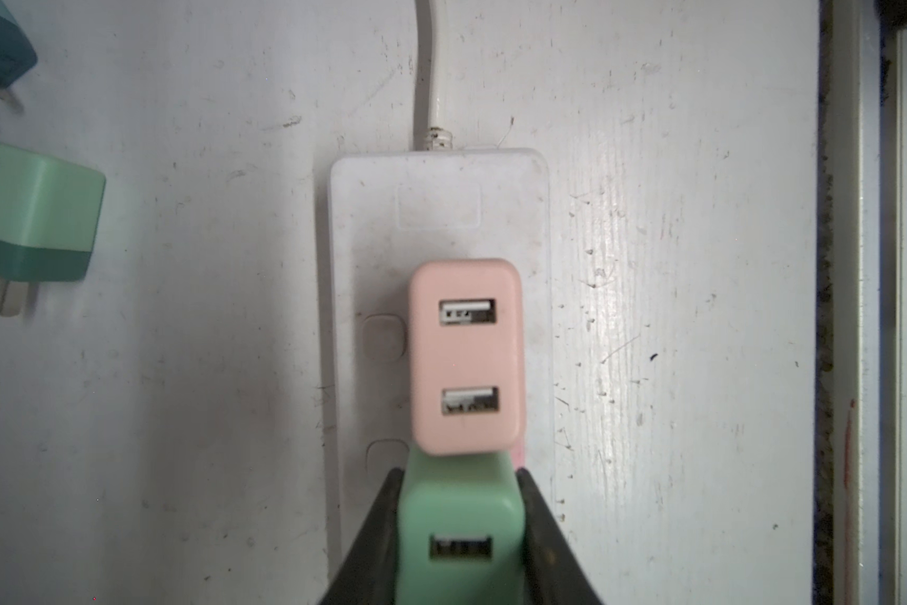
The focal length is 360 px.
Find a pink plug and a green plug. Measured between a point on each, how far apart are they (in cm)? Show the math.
Pink plug: at (465, 356), depth ≈ 7.8 cm
Green plug: at (457, 519), depth ≈ 6.9 cm
Offset in the image plane ≈ 2.8 cm
Depth offset = 7.8 − 6.9 = 0.9 cm
Distance = √(offset in the image plane² + depth offset²) = √(2.8² + 0.9²) = 2.9 cm
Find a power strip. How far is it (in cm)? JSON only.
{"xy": [439, 202], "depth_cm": 12.4}
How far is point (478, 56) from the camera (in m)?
0.152
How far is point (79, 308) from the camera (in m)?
0.154
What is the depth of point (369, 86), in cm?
15.2
